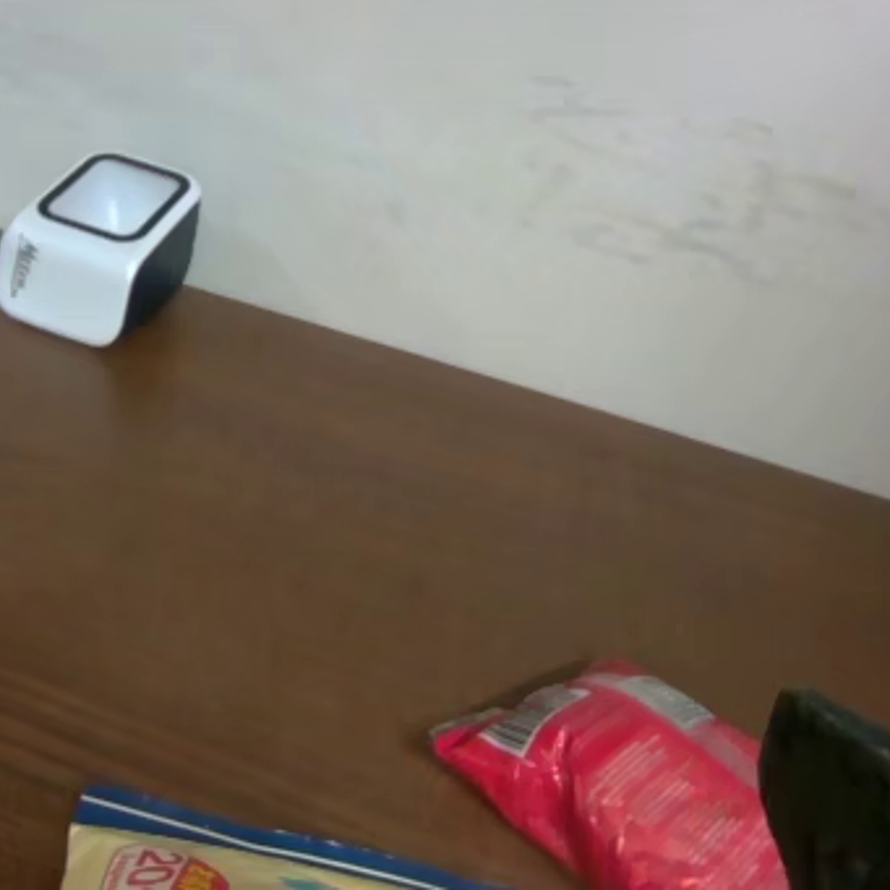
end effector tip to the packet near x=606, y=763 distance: 22 cm.
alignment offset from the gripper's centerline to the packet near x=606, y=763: 9 cm to the right, 15 cm down.
